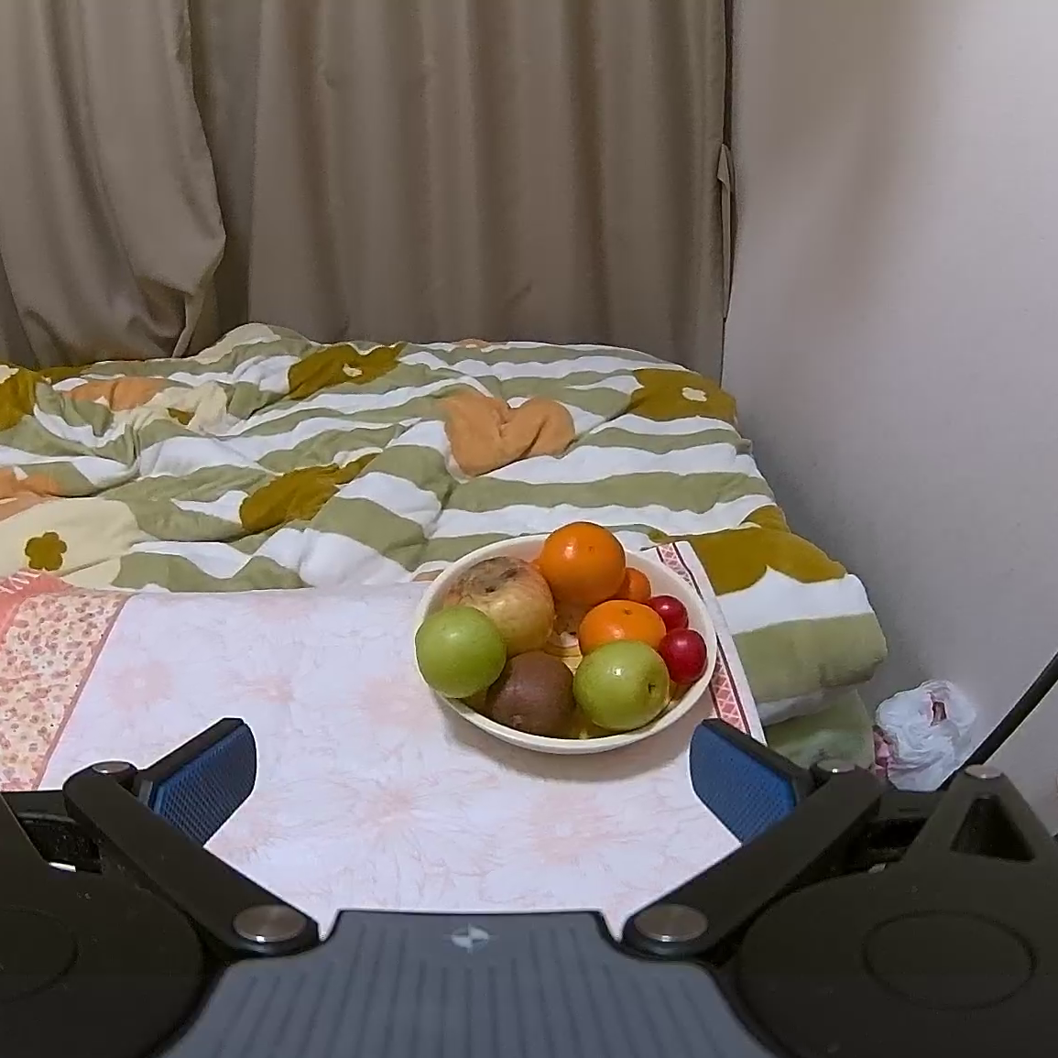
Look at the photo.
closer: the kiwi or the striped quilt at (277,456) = the kiwi
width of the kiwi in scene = 4.7 cm
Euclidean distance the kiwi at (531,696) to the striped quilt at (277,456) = 78.7 cm
